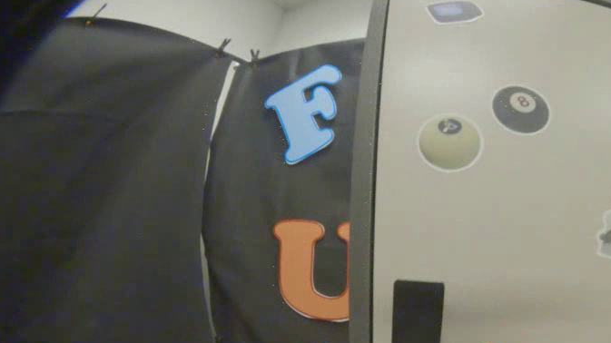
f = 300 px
lens-to-surface at (149,289) distance - 0.774m
the surface at (205,121) camera range - 1.067m
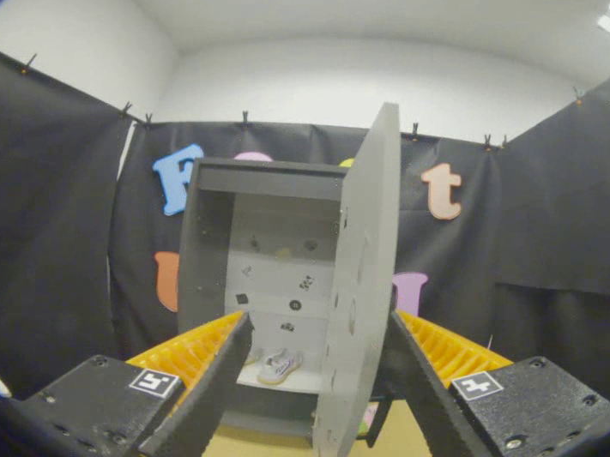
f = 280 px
lens-to-surface at (475,264) distance - 0.887m
the surface at (210,303) camera range - 0.738m
